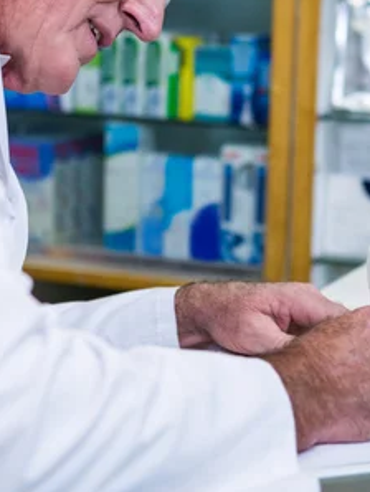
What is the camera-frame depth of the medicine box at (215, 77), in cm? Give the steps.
Edge pixels: (213, 43), (212, 120)
Physical span across the line of sight ≈ 20.6 cm
Span in pixels = √((213 - 212)² + (120 - 43)²) = 77 px
Focal length ≈ 1270 px
Distance = focal length × physical span / span in pixels = 1270 × 20.6 / 77 = 339.8 cm
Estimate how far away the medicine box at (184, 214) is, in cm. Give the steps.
Edge pixels: (179, 154), (179, 260)
Physical span across the line of sight ≈ 28.7 cm
Span in pixels = 260 - 154 = 106 px
Distance = focal length × physical span / span in pixels = 1270 × 28.7 / 106 = 343.9 cm
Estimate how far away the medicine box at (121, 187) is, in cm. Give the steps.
Edge pixels: (124, 122), (117, 251)
Physical span across the line of sight ≈ 35.8 cm
Span in pixels = √((124 - 117)² + (251 - 122)²) = 129 px
Distance = focal length × physical span / span in pixels = 1270 × 35.8 / 129 = 352.4 cm
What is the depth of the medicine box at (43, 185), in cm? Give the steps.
Edge pixels: (40, 137), (48, 246)
Physical span across the line of sight ≈ 30.5 cm
Span in pixels = √((48 - 40)² + (246 - 137)²) = 109 px
Distance = focal length × physical span / span in pixels = 1270 × 30.5 / 109 = 355.4 cm
